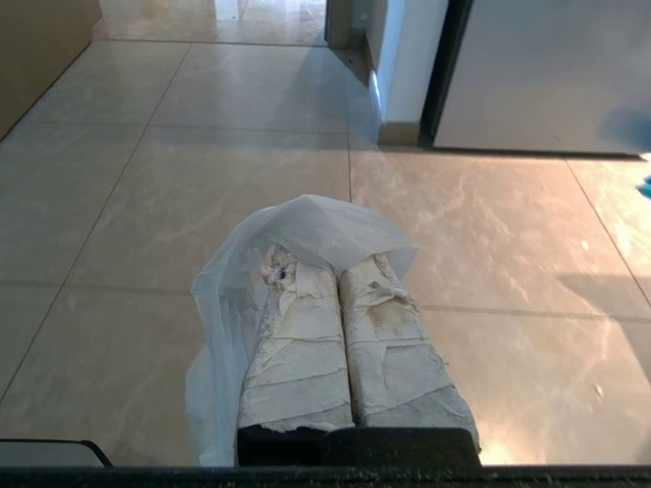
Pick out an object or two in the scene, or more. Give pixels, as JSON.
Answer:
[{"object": "trash bag", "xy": [235, 306]}]

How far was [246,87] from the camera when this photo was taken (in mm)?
1549

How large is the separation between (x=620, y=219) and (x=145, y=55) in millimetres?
1694

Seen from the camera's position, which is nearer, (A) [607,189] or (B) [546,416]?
(B) [546,416]

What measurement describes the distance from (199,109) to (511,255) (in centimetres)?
104.6

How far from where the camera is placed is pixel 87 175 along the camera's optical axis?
116.6 centimetres

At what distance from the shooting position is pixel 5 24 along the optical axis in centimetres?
123.5

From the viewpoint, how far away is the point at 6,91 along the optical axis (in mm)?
1252

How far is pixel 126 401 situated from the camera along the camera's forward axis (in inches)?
29.57

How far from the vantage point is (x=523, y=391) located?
826 mm

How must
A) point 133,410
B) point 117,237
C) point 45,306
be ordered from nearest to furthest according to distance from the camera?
point 133,410
point 45,306
point 117,237

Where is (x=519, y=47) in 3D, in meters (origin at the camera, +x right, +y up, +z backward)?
(0.466, 0.478, -1.104)

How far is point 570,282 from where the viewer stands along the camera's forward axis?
3.327ft

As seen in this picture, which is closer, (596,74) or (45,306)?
(45,306)

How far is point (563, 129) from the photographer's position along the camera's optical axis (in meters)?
1.276

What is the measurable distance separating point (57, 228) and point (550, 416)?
3.702ft

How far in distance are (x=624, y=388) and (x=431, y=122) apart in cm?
82.8

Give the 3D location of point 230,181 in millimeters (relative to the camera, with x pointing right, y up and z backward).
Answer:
(-261, 170, -1184)
